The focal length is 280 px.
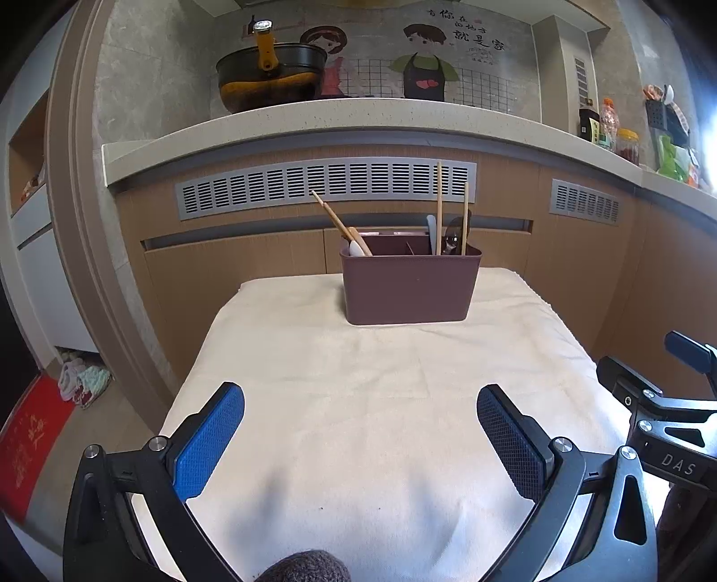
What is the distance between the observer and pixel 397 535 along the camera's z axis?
14.8cm

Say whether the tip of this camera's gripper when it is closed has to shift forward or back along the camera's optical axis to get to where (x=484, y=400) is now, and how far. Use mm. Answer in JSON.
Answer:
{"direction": "back", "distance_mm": 28}

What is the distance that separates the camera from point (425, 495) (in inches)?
6.90

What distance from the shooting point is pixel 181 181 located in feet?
1.41

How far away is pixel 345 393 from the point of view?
10.92 inches

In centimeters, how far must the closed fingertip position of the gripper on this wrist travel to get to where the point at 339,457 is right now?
13.0

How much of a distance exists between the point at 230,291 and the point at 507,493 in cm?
59.0

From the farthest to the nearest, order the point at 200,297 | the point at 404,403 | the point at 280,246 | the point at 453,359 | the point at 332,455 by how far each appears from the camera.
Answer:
1. the point at 200,297
2. the point at 280,246
3. the point at 453,359
4. the point at 404,403
5. the point at 332,455

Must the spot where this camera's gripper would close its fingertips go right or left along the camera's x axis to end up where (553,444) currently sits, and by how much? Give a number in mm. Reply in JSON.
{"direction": "right", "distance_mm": 62}

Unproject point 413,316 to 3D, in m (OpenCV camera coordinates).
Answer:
(0.075, 0.019, 0.377)

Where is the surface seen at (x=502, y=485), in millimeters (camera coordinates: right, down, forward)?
(119, 153, 171)

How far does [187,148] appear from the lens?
0.38 meters

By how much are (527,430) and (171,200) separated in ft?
2.08

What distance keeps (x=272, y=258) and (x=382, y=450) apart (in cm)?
42.1

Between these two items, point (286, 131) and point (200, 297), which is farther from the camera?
point (200, 297)

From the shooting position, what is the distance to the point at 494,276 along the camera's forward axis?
0.49m

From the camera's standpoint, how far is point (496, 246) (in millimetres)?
515

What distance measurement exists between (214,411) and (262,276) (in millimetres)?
484

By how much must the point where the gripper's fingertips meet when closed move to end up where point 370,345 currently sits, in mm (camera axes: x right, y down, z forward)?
(14, 19, 215)

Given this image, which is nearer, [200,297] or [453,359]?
[453,359]

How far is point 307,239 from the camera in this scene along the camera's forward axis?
0.51m

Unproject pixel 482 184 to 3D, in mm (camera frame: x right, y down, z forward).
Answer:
(235, -226, 455)

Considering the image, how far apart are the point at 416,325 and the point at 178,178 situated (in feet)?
1.73

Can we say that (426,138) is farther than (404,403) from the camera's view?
Yes

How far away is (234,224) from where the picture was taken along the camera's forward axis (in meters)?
0.49

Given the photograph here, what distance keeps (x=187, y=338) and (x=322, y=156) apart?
554mm

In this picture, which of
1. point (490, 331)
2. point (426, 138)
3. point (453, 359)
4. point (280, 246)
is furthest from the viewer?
point (280, 246)
